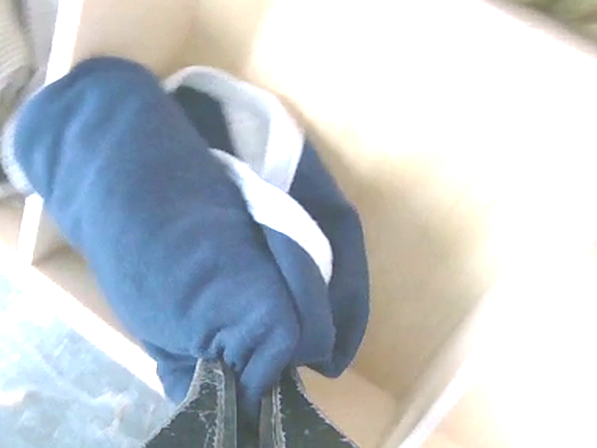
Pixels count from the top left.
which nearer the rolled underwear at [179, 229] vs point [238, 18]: The rolled underwear at [179, 229]
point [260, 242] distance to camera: 13 centimetres
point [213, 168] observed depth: 14 centimetres
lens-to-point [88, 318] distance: 16 centimetres
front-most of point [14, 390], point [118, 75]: Point [118, 75]
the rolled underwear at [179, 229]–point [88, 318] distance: 5 centimetres
